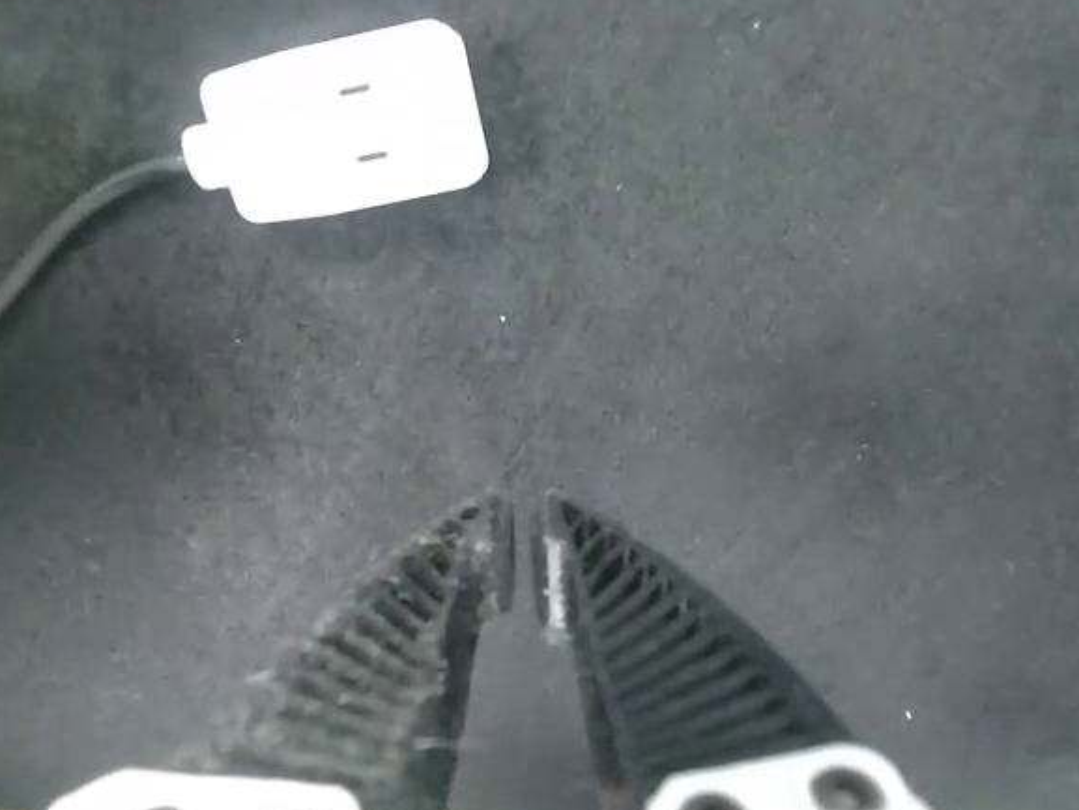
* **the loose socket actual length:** 0.06 m
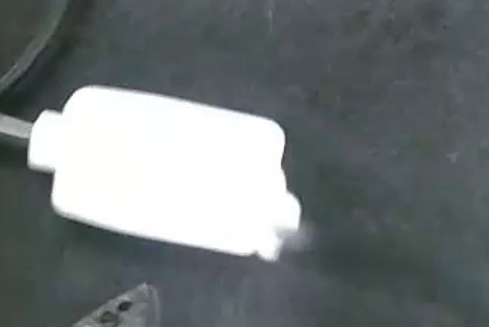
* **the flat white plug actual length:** 0.06 m
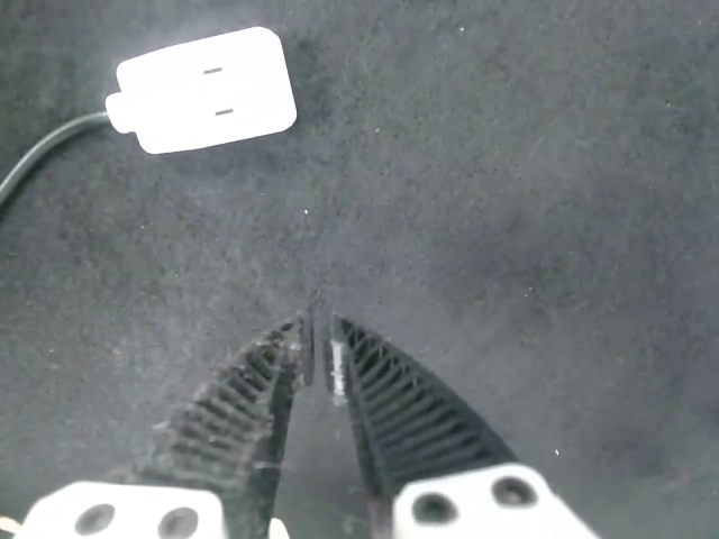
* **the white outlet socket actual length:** 0.06 m
